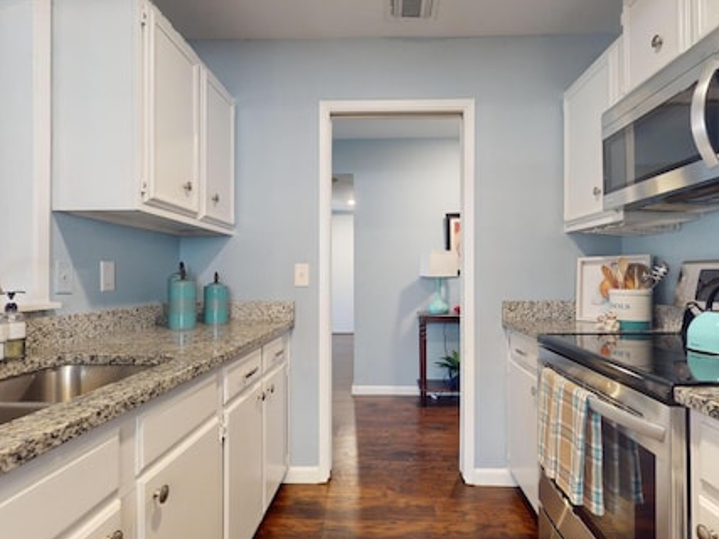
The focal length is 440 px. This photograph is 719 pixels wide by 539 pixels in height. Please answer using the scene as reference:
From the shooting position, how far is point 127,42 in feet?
5.08

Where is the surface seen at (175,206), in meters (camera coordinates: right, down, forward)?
(-0.72, -0.25, 1.76)

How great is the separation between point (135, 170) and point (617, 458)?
5.71 feet

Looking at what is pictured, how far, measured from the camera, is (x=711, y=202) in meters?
1.51

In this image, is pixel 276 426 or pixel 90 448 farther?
pixel 276 426

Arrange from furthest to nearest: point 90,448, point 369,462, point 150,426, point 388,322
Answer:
point 388,322 → point 369,462 → point 150,426 → point 90,448

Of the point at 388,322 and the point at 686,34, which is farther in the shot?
the point at 388,322

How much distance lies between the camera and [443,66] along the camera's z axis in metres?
2.39

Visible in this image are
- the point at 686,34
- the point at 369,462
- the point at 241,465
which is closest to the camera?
the point at 686,34

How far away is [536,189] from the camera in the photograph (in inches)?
91.9

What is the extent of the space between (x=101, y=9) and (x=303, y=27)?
1042 mm

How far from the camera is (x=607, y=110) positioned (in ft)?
5.78

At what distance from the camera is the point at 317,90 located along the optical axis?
242cm

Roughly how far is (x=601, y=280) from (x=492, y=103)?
1.09 meters

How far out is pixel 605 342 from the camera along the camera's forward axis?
153 cm

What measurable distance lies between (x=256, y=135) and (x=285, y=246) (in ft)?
2.05

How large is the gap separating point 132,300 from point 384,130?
2697mm

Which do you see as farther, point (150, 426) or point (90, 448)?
point (150, 426)

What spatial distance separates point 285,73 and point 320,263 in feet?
3.48

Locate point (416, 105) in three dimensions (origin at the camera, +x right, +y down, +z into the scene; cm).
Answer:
(31, -89, 239)

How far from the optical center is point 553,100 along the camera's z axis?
234 centimetres

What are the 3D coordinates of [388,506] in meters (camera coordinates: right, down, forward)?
(0.14, 1.12, 2.07)

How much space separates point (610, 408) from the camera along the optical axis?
115cm
